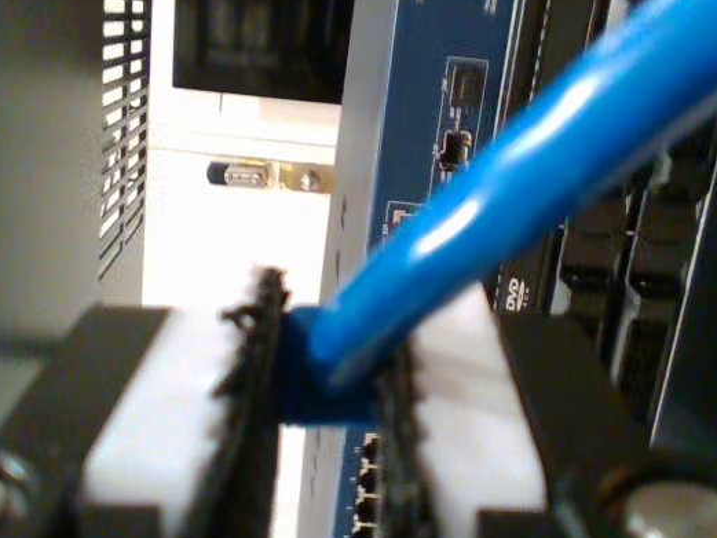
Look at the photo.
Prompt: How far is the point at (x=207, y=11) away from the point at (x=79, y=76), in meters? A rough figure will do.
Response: 2.44 m.

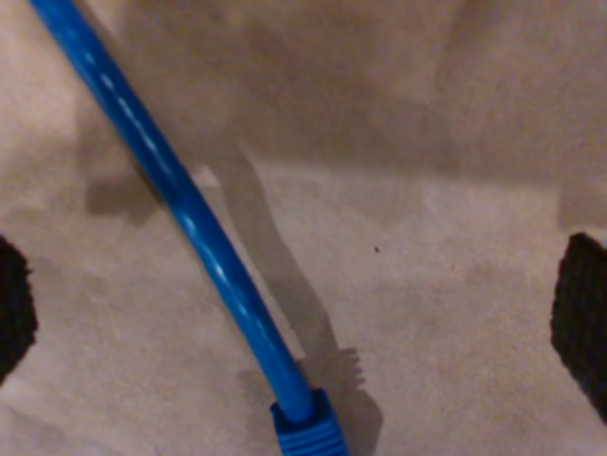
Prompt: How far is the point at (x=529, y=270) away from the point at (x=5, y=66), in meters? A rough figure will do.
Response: 0.10 m.

